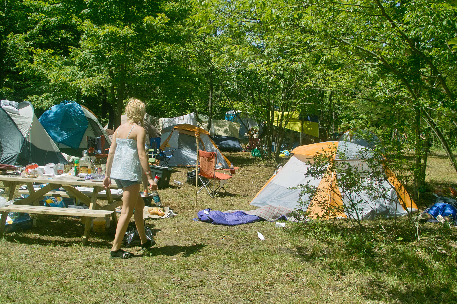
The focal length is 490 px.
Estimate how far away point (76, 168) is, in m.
6.151
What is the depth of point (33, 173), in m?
6.548
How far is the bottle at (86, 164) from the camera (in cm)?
642.5
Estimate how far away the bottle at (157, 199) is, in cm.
552.0
